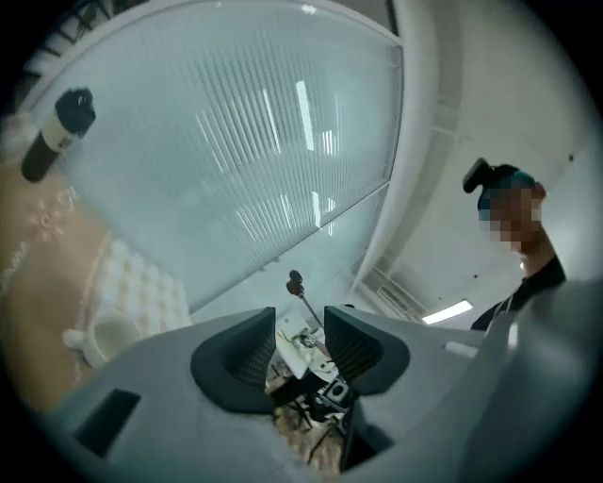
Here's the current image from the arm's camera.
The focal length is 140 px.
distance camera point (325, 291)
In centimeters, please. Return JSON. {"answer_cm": 203.1}
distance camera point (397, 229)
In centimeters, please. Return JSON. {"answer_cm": 274.3}
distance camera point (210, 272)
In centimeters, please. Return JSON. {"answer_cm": 60.3}
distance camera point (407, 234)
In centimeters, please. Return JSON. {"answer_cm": 257.3}
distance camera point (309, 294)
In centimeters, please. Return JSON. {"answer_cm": 167.9}
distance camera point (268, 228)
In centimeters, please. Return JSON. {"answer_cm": 67.6}
